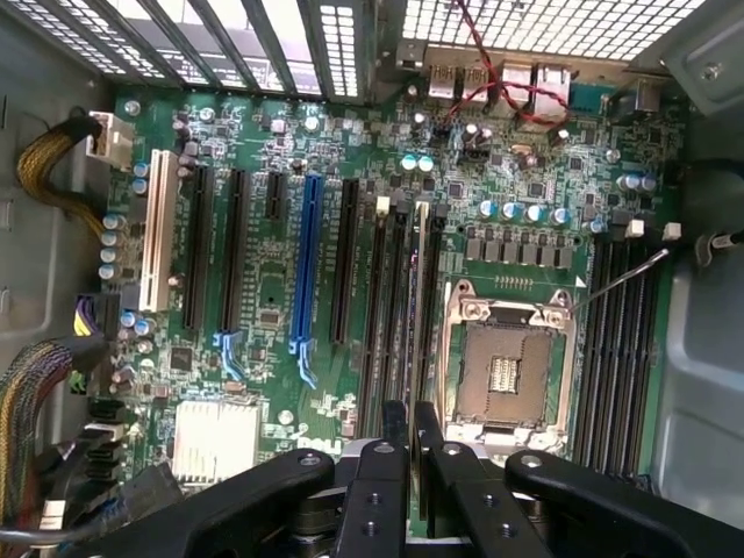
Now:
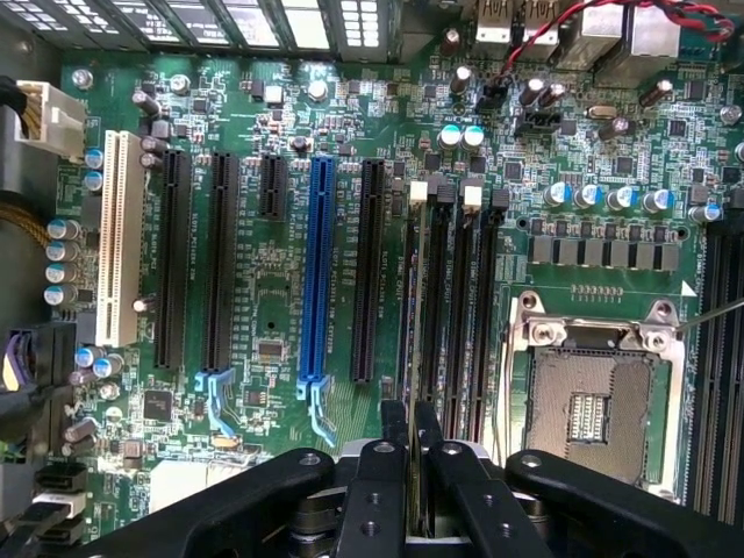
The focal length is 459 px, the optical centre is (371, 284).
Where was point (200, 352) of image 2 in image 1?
[216, 318]
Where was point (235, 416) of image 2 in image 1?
[241, 368]
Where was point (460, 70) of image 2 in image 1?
[417, 115]
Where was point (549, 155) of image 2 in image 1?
[482, 179]
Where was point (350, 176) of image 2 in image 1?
[334, 189]
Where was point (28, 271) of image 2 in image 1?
[85, 253]
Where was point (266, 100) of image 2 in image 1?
[272, 130]
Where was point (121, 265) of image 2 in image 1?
[160, 250]
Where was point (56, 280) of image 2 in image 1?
[108, 260]
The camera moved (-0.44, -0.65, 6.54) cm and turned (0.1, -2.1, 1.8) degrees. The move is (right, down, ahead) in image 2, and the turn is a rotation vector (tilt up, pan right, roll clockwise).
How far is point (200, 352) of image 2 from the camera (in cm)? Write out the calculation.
Same point in image 1: (216, 318)
Lens distortion: small
Without the rotation = (216, 318) rotated by (-0.1, 2.1, -1.8) degrees = (236, 323)
Disparity in x = 236 - 200 = 36 px
Pixels from centre = 236 - 371 = -135 px
Depth = (focal length · move right - pixels from centre · move ahead) / disparity = (459 · (-0.44) - (-135) · 6.54) / 36 = (-201.96 - (-882.9)) / 36 = 680.94 / 36 = 18.9 cm
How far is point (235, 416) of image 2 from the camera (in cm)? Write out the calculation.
Same point in image 1: (241, 368)
Lens distortion: small
Without the rotation = (241, 368) rotated by (-0.1, 2.1, -1.8) degrees = (262, 372)
Disparity in y = 372 - 416 = -44 px
Pixels from centre = 372 - 284 = 88 px
Depth = (focal length · move down - pixels from centre · move ahead) / disparity = (459 · (-0.65) - 88 · 6.54) / (-44) = (-298.35 - 575.52) / (-44) = -873.87 / (-44) = 19.9 cm
